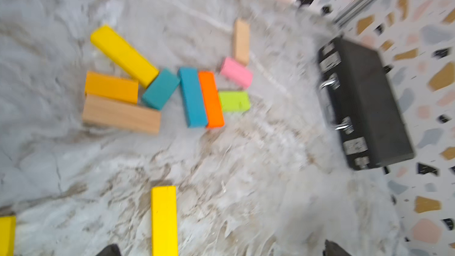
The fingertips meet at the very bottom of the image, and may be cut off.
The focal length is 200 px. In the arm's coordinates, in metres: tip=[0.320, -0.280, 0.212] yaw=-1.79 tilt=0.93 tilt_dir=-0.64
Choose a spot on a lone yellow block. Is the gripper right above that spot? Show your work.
Lone yellow block: pixel (165, 228)
Where the gripper would land: (146, 233)
Gap right in the image ~ 0.019 m
Gap up in the image ~ 0.005 m
Image right, in the arm's axes = (cos(yaw), sin(yaw)) = (cos(-1.79), sin(-1.79)) = (-0.217, -0.976)
Image up, in the arm's axes = (-sin(yaw), cos(yaw)) = (0.976, -0.217)
Move = gap right * image right + gap up * image up = 0.019 * (-0.217, -0.976) + 0.005 * (0.976, -0.217) = (0.001, -0.020) m
Goal = tip + move = (0.320, -0.280) + (0.001, -0.020) = (0.321, -0.300) m
Distance to move = sqrt(0.001**2 + (-0.020)**2) = 0.02002 m
Lined up (within 0.02 m)? 0.02002 >= 0.02, so no
